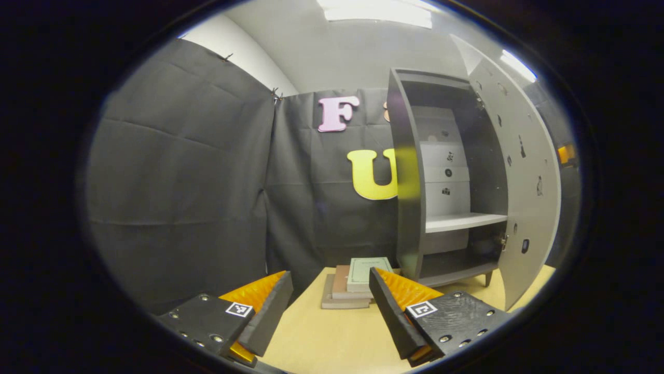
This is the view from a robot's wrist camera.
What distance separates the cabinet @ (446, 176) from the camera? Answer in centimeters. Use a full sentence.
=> From the lens, the cabinet @ (446, 176) is about 65.8 centimeters away.
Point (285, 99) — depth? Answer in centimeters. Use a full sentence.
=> Measured from the camera, point (285, 99) is 115.3 centimeters away.
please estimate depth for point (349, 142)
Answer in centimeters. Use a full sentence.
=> Point (349, 142) is at a depth of 100.4 centimeters.
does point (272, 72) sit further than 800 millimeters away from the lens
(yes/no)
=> Yes.
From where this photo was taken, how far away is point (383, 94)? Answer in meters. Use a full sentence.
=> Point (383, 94) appears at a camera distance of 1.035 meters.
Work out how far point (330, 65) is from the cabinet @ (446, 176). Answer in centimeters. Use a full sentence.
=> The segment joining point (330, 65) and the cabinet @ (446, 176) has a length of 233.7 centimeters.
